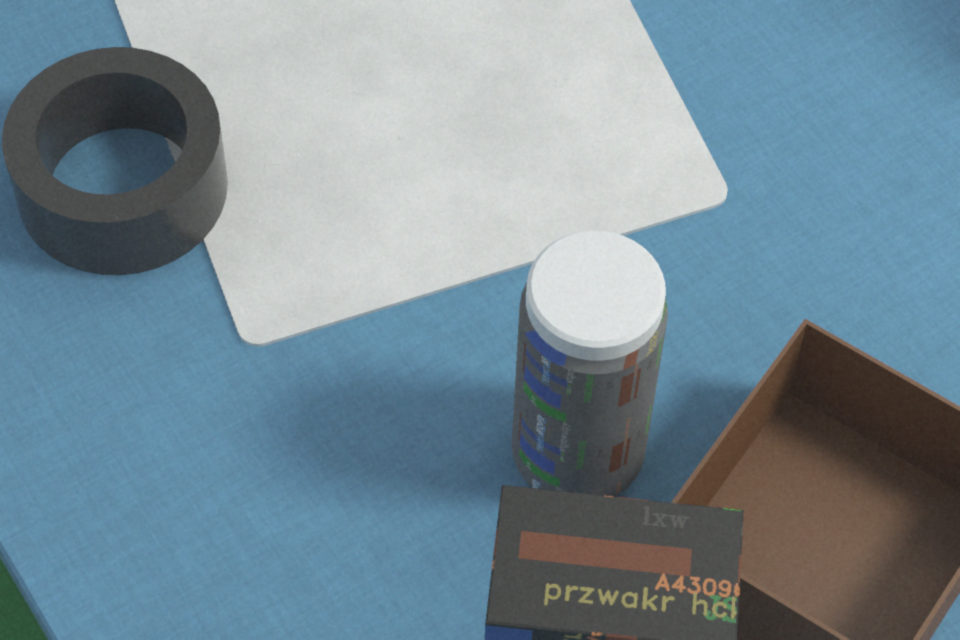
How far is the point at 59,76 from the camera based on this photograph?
1.147m

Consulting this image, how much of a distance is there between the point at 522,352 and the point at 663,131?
243mm

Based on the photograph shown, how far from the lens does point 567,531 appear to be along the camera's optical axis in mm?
870

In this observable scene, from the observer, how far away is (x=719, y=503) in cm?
107.8

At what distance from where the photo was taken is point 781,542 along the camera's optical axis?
3.502 feet

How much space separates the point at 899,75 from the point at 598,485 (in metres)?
0.317

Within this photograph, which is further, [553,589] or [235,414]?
[235,414]

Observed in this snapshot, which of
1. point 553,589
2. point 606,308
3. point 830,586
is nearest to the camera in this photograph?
point 553,589

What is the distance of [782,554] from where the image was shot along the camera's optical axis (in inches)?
41.89

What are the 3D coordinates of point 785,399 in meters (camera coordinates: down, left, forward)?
(0.039, -0.151, 1.109)

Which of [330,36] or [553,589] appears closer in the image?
[553,589]

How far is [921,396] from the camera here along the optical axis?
1.042 metres

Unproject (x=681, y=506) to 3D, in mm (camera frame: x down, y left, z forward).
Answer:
(73, -79, 877)

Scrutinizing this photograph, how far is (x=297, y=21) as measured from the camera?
1.229 metres

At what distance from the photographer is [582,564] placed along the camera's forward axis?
863 millimetres

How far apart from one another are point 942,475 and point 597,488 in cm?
16.9

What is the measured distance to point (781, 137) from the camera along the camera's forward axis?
1.197 m

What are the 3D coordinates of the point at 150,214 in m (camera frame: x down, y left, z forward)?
(-0.052, 0.162, 1.104)

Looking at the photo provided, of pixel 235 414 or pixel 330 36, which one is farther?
pixel 330 36

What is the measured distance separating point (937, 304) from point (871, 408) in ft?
0.313

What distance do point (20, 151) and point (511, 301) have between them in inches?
10.13

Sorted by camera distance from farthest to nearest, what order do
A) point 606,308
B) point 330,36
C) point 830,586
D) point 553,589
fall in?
point 330,36
point 830,586
point 606,308
point 553,589

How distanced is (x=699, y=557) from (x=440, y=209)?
1.152 feet
